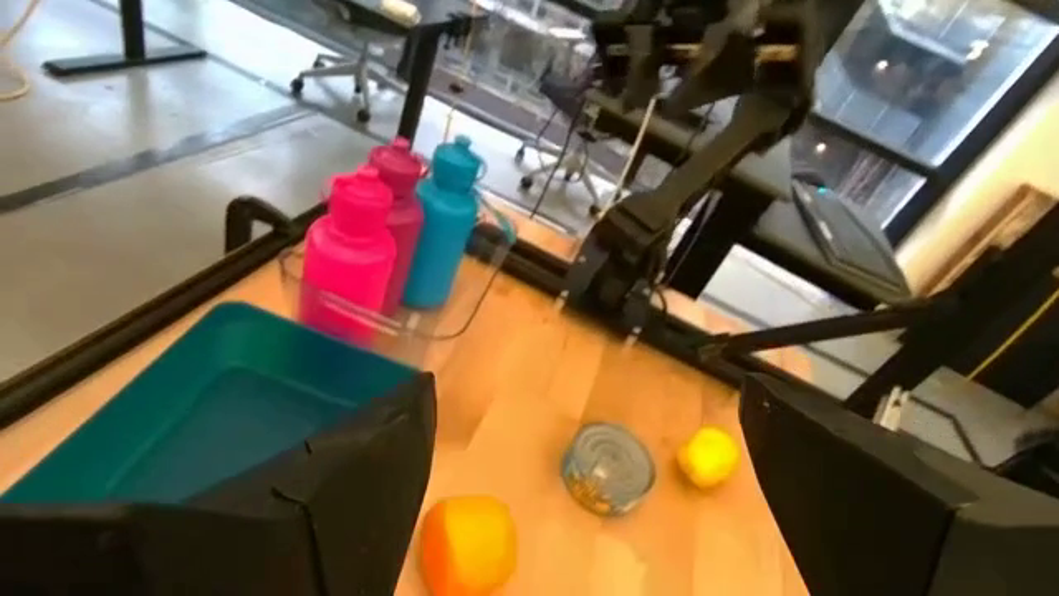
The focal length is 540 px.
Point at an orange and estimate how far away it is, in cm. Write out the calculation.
Location: (469, 543)
Edge pixels: (421, 545), (515, 545)
Span in the image = 515 - 421 = 94 px
Real span ≈ 7.2 cm
Depth = focal length * real span / span in the image = 540 * 7.2 / 94 = 41.4 cm
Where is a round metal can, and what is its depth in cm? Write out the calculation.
Location: (608, 469)
Edge pixels: (571, 445), (644, 494)
Span in the image = sqrt((644 - 571)^2 + (494 - 445)^2) = 88 px
Real span ≈ 8.3 cm
Depth = focal length * real span / span in the image = 540 * 8.3 / 88 = 50.9 cm
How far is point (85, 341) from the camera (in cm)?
42.9
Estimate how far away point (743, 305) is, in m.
2.737
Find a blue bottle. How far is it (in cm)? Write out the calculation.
Location: (447, 192)
Edge pixels: (430, 306), (456, 136)
Span in the image = sqrt((456 - 430)^2 + (306 - 136)^2) = 172 px
Real span ≈ 19.4 cm
Depth = focal length * real span / span in the image = 540 * 19.4 / 172 = 60.9 cm
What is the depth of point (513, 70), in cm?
331.9
